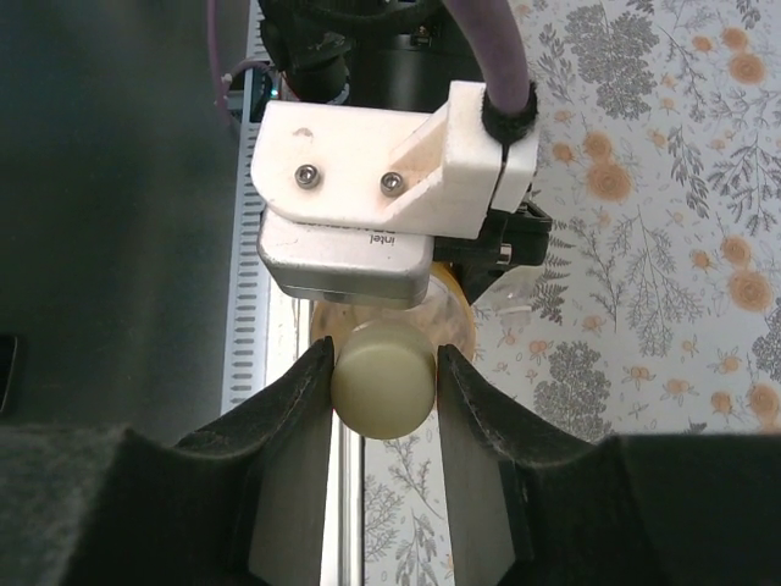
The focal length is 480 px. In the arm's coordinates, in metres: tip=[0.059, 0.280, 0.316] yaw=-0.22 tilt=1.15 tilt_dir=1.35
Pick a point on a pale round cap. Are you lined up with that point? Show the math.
Pale round cap: pixel (385, 391)
Spot straight below the gripper: (387, 352)
Error right in the image ≈ 0.000 m
Error up in the image ≈ -0.012 m
Image right, in the arm's axes = (cos(yaw), sin(yaw)) = (cos(-0.22), sin(-0.22)) = (0.976, -0.218)
Image up, in the arm's axes = (-sin(yaw), cos(yaw)) = (0.218, 0.976)
Move = error right × image right + error up × image up = 0.000 × (0.976, -0.218) + (-0.012) × (0.218, 0.976) = (-0.003, -0.012) m
Target = tip + move = (0.059, 0.280) + (-0.003, -0.012) = (0.056, 0.268) m
Length of the move = √((-0.003)² + (-0.012)²) = 0.012 m
Lined up (within 0.02 m)? 0.012 < 0.02, so yes
